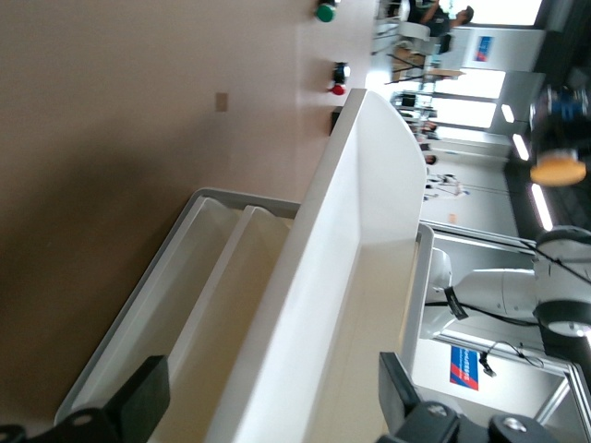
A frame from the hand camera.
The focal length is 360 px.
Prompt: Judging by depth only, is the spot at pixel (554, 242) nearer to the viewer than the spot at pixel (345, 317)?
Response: No

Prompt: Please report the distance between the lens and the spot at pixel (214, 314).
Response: Around 35.8 centimeters

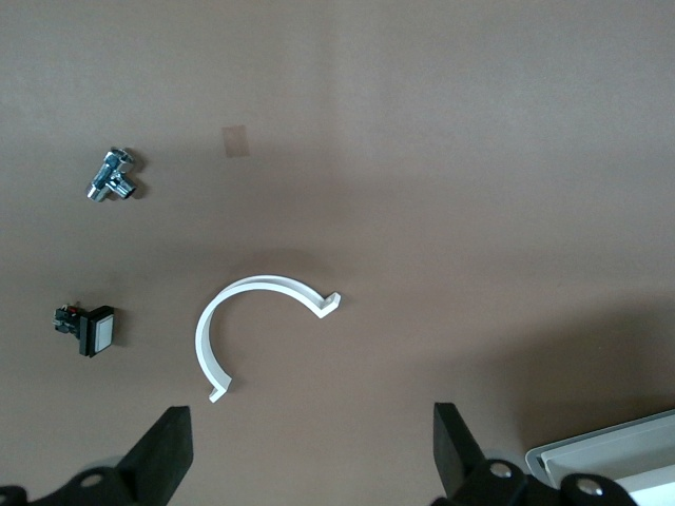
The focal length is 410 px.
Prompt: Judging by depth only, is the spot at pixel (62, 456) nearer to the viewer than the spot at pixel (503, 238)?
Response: No

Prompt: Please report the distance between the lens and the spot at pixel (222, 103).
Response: Around 39.4 centimeters

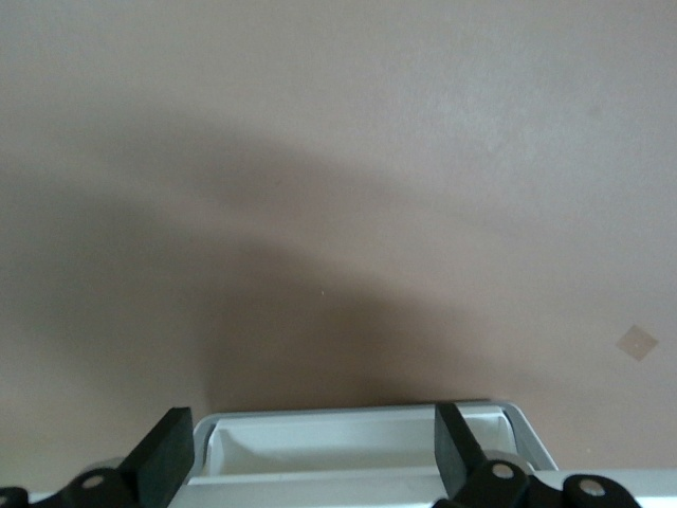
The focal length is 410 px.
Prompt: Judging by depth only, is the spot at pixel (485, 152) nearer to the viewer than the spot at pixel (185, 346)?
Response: Yes

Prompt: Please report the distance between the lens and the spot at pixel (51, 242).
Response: Around 33.3 centimeters

